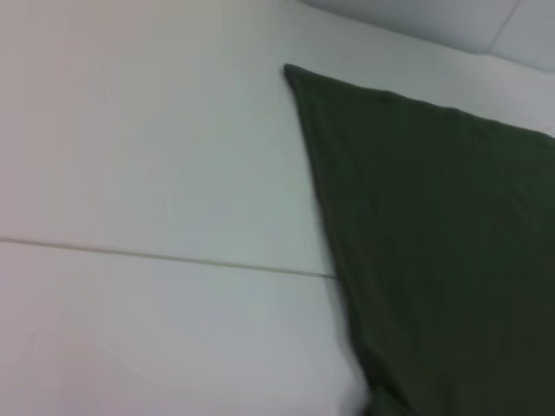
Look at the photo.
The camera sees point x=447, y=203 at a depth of 19.8in.
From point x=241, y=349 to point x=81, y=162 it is 7.2in.
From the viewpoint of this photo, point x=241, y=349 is 12.2in away.
